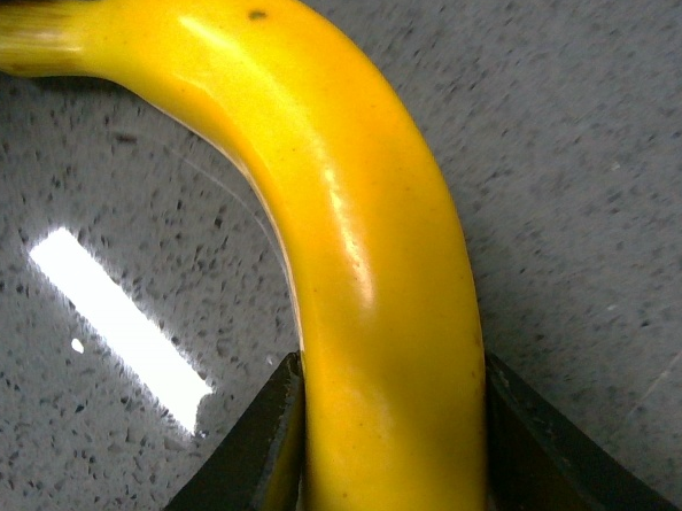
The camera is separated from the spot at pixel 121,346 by 12 centimeters.
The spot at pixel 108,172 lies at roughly 12 centimeters from the camera.
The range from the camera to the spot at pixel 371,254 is 8 centimeters.
